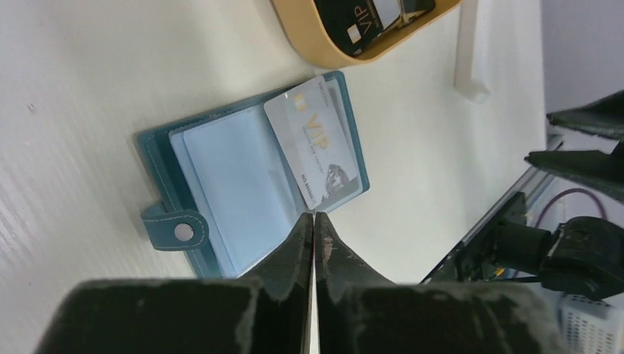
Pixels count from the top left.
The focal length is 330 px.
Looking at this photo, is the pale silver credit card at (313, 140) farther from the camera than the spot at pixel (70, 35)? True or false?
true
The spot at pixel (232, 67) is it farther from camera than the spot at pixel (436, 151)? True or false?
false
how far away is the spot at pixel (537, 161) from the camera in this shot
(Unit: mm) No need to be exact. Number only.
198
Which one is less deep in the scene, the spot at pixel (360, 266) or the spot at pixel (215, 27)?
spot at pixel (360, 266)
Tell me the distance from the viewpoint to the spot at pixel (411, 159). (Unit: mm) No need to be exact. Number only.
333
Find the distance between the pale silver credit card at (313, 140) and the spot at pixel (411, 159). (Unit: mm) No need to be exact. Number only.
135
